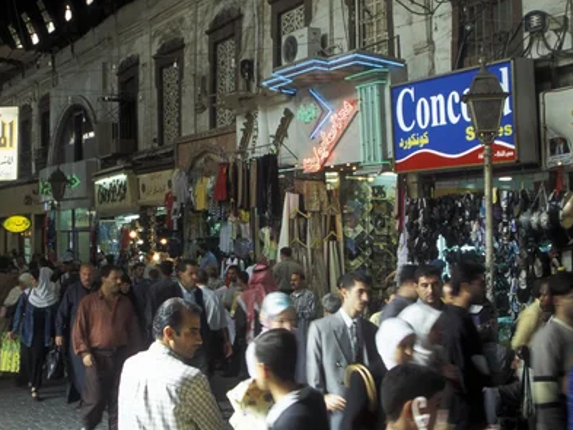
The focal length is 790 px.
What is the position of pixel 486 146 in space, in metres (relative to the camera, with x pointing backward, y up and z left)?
(-9.08, 0.78, -2.25)

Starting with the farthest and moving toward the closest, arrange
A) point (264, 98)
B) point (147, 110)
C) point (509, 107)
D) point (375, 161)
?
1. point (147, 110)
2. point (264, 98)
3. point (375, 161)
4. point (509, 107)

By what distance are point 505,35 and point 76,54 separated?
18.3 m

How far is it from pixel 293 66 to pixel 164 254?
6910 mm

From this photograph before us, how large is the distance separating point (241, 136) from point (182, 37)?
465 cm

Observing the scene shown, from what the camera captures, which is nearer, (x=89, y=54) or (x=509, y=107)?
(x=509, y=107)

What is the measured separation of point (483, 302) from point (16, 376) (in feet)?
25.8

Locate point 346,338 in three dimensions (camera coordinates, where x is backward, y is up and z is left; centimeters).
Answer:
(-599, -93, -45)

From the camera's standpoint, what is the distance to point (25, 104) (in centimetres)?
3140

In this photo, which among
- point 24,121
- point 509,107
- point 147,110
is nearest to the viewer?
point 509,107

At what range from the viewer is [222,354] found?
1241cm

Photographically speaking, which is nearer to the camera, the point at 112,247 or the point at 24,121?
the point at 112,247

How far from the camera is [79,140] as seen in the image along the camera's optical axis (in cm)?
2758

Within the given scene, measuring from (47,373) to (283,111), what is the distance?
22.6 ft

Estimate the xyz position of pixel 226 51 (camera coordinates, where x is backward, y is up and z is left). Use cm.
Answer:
(-1896, 393, 144)

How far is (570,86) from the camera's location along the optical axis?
10838 mm

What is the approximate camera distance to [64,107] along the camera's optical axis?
27.7m

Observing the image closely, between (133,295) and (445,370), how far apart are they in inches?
214

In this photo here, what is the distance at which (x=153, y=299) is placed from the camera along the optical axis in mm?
10346

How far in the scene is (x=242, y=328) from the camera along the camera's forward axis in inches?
510

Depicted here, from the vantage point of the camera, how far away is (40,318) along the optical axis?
11.7 m

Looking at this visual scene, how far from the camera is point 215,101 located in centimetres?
1912
